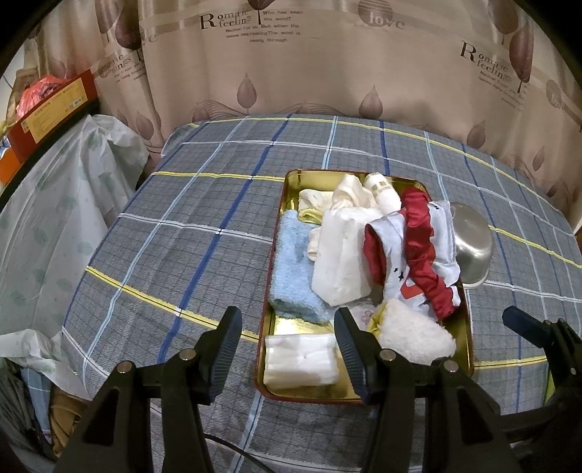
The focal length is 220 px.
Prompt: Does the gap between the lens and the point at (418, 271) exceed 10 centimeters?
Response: yes

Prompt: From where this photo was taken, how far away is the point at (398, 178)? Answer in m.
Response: around 0.242 meters

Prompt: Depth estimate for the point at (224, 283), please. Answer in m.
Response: around 0.227 meters

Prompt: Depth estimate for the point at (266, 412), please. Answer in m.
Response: around 0.154 meters

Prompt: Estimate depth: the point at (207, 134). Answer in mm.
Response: around 432 millimeters

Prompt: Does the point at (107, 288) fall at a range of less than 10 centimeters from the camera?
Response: no

